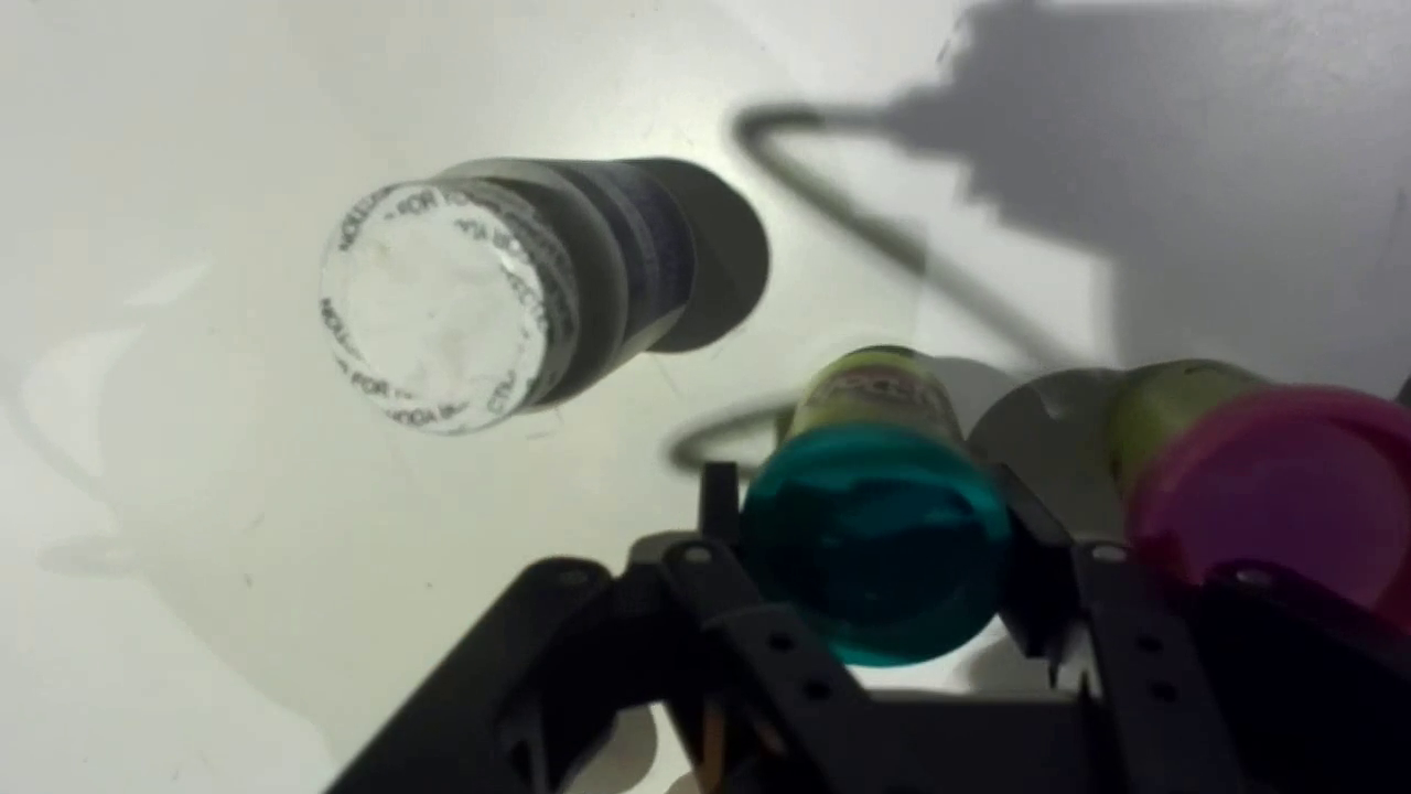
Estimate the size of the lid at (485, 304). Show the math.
Physical span ≈ 4.1 cm
Edge pixels: (322, 315), (576, 299)
Span in the image = √((576 − 322)² + (315 − 299)²) = 255 px
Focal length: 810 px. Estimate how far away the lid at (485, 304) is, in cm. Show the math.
Distance = focal length × physical span / span in the image = 810 × 4.1 / 255 = 13.0 cm
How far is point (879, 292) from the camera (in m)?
0.191
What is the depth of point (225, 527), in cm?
25.8
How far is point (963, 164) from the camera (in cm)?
17.9
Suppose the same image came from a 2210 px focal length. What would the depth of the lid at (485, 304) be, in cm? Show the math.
Distance = focal length × physical span / span in the image = 2210 × 4.1 / 255 = 35.5 cm
